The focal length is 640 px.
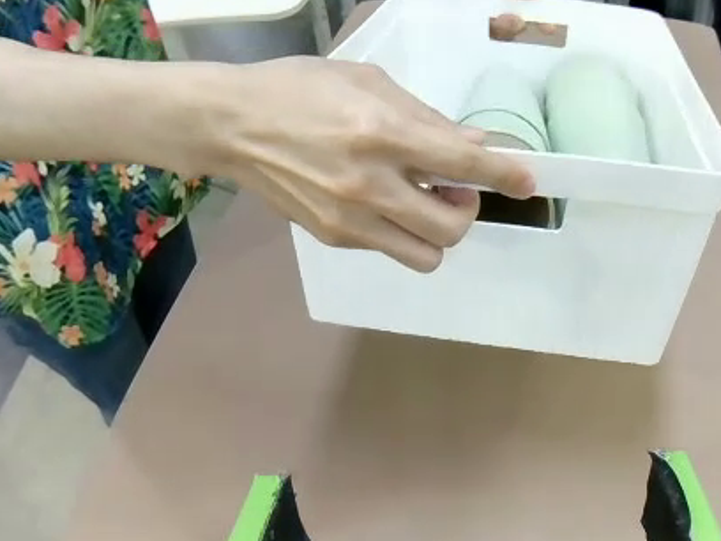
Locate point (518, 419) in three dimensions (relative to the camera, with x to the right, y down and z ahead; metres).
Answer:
(0.130, 0.124, 0.510)

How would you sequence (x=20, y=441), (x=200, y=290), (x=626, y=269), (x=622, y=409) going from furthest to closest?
(x=20, y=441) → (x=200, y=290) → (x=622, y=409) → (x=626, y=269)

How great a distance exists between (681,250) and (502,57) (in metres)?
0.30

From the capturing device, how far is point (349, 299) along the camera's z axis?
44.6cm

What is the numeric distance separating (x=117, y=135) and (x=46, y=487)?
1.62 meters

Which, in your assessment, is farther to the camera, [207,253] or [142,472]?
[207,253]

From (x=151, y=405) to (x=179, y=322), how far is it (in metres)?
0.10

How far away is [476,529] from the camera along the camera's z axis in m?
0.45

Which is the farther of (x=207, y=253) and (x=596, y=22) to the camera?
(x=207, y=253)

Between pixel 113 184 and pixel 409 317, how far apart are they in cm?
40.2

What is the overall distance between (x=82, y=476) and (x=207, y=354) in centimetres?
124.3

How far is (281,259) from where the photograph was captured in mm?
677

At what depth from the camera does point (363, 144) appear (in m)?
0.26

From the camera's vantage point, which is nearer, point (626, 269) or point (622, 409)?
point (626, 269)

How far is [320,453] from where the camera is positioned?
1.703ft

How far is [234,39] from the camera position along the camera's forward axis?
84.82 inches

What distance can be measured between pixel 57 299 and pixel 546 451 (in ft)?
1.68

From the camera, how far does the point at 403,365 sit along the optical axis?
0.56 metres

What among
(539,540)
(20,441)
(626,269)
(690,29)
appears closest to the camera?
(626,269)

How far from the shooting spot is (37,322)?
645 millimetres

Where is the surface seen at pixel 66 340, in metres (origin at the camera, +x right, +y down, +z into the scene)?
(-0.329, 0.075, 0.663)

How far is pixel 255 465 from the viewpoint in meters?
0.52

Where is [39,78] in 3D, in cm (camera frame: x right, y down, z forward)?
(-16.3, -9.7, 28.8)
